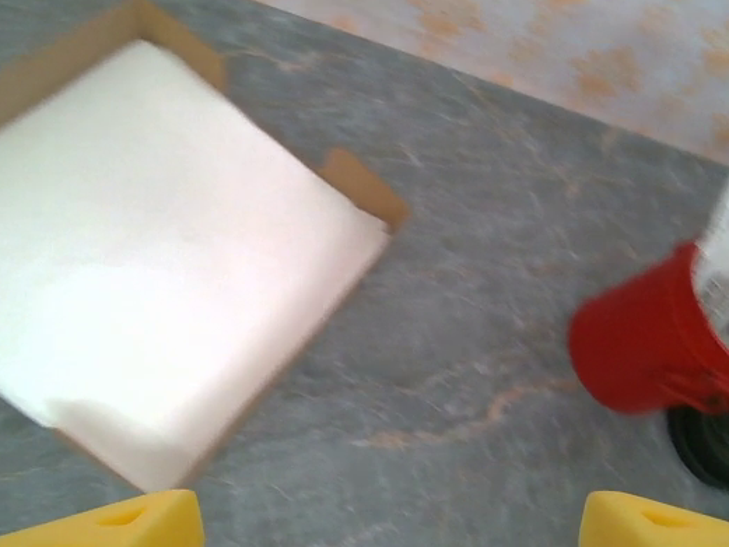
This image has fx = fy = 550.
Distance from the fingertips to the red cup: 28.2 centimeters.
